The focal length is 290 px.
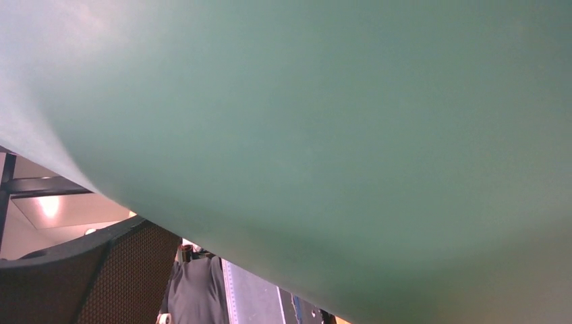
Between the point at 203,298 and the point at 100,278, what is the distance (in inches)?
44.40

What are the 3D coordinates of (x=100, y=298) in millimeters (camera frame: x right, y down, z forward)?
(-50, 37, 78)

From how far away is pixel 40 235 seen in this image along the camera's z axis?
3.375 m

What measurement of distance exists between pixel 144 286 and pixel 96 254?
0.033 metres

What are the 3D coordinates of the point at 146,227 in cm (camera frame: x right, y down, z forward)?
(-4.9, 2.4, 10.2)

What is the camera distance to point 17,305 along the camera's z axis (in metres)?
0.057

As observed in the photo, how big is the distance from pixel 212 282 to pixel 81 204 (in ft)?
10.696

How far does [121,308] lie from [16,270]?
4.2 centimetres

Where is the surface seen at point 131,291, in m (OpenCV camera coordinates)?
(-0.050, 0.043, 0.094)

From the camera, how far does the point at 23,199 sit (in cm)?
335.1

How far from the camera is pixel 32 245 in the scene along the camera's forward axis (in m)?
3.202

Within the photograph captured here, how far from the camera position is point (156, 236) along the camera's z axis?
0.111 m

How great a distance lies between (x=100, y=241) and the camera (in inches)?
3.25

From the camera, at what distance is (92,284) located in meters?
0.074

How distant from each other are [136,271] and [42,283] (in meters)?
0.039

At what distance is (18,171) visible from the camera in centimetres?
349.5

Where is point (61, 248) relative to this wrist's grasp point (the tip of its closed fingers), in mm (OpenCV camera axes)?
(-53, 4, -73)

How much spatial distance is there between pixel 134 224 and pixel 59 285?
0.035 meters

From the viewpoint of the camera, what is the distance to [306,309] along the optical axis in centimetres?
37.8
